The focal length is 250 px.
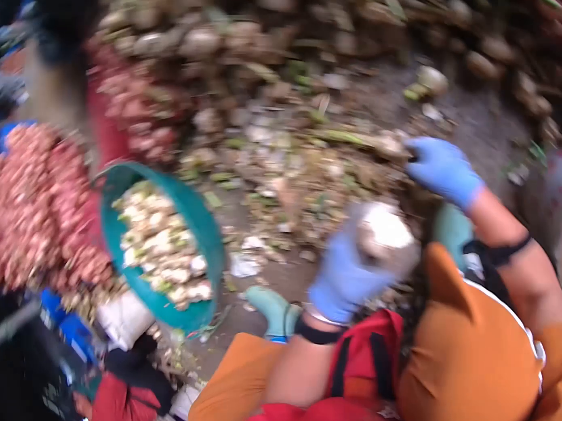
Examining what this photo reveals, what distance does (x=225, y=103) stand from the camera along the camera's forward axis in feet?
1.535

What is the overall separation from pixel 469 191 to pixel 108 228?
3.267 ft

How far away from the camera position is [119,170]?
0.780 meters

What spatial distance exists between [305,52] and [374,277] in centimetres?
39.9

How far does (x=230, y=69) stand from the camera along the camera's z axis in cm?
39.3

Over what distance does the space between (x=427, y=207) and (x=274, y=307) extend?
48.5 centimetres

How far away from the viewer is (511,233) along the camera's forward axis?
213mm

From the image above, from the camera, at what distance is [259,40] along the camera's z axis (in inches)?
12.85

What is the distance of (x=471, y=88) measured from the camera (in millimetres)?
332

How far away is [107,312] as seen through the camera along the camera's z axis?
3.281 feet

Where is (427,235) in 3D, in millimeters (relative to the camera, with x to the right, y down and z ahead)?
(296, 53, 439)

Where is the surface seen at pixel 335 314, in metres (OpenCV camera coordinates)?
(0.062, 0.124, 0.270)

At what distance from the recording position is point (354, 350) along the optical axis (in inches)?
14.31

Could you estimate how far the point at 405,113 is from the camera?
416mm

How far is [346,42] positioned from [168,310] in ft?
3.000

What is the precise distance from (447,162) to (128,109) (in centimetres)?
64.6

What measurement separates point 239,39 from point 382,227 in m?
0.323

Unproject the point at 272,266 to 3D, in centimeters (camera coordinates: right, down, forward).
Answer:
(-2.5, 15.3, 66.9)
